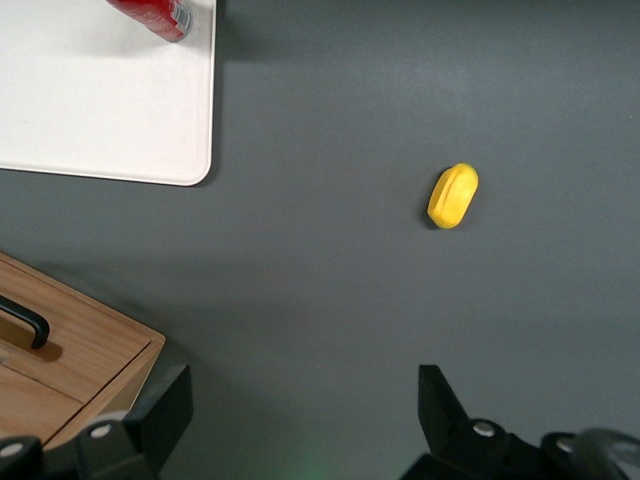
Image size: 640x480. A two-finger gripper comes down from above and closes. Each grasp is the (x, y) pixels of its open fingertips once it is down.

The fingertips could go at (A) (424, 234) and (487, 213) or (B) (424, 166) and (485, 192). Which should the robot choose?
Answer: B

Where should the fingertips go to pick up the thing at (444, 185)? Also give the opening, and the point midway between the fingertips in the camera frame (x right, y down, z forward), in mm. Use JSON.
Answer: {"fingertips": [[421, 184], [469, 210]], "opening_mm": 71, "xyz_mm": [153, -54, 486]}

